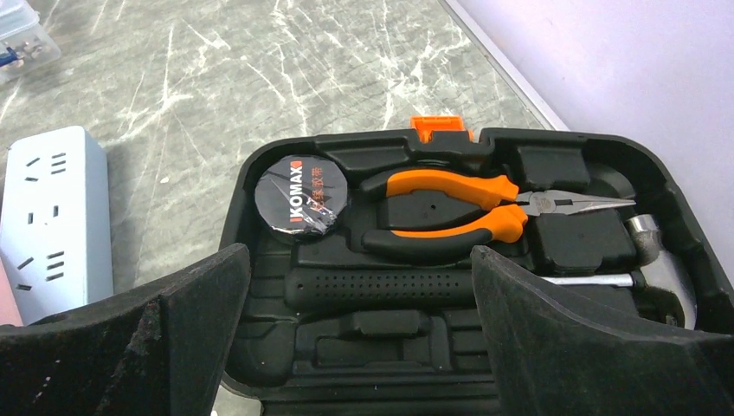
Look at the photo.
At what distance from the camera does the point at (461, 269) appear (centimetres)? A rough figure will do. Approximately 20 centimetres.
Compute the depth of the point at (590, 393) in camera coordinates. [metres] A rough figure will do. 0.07 metres, roughly.
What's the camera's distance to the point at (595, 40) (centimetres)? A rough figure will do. Its depth is about 26 centimetres.
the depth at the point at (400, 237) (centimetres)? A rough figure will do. 20 centimetres, roughly.
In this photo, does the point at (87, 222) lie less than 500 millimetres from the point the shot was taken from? Yes
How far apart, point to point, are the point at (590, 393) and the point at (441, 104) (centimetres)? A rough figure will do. Best guess: 25 centimetres.
